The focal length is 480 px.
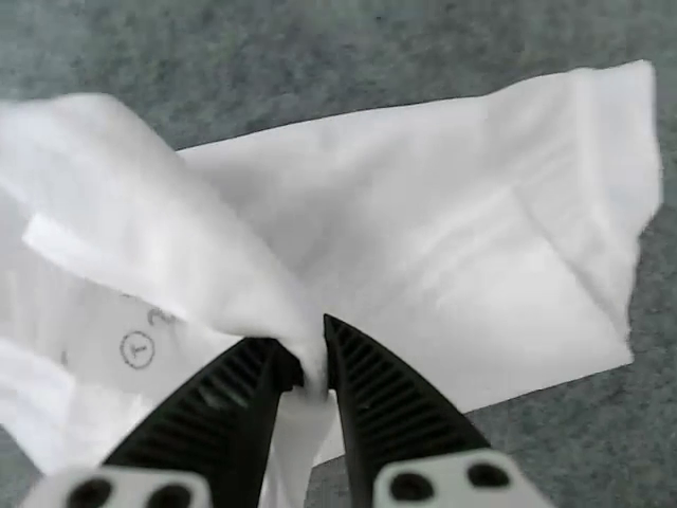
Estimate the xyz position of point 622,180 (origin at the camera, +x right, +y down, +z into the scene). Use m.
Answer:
(0.118, -0.028, 0.194)

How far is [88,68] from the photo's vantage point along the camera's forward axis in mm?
172

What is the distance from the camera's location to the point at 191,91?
177 millimetres

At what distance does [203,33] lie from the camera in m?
0.174

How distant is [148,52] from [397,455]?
0.159 meters

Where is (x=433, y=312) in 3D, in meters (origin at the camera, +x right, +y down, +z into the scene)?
(0.043, 0.025, 0.194)

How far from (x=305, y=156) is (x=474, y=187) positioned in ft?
0.220

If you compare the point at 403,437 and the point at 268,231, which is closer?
the point at 403,437

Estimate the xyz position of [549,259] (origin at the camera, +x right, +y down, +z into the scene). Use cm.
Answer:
(8.9, 0.4, 19.4)

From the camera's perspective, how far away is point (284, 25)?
6.94 inches

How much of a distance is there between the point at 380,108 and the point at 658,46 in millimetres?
115

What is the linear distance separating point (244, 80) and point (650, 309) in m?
0.192

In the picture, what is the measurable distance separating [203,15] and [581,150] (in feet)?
0.499

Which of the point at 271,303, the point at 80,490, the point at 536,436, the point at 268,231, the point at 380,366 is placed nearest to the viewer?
the point at 80,490

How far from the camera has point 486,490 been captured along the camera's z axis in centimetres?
7.3

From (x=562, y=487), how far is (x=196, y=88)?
0.753 feet

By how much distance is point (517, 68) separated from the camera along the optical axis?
18.6cm

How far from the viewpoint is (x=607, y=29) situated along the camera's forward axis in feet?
0.613

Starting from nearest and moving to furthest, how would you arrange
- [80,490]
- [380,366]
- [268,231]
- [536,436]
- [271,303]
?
[80,490]
[380,366]
[271,303]
[268,231]
[536,436]

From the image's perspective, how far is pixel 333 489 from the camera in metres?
0.206

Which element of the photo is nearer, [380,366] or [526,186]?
[380,366]

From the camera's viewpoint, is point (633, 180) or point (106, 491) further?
point (633, 180)

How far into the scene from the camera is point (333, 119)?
0.179m
